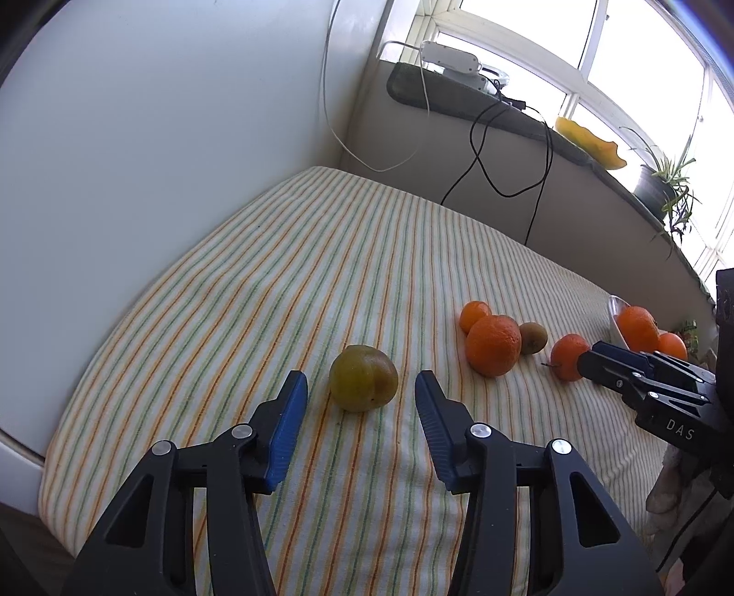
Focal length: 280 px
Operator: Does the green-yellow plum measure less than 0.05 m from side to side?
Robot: Yes
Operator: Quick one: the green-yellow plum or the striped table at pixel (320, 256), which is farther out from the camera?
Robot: striped table
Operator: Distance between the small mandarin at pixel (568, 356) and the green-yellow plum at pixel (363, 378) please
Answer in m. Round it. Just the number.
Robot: 0.17
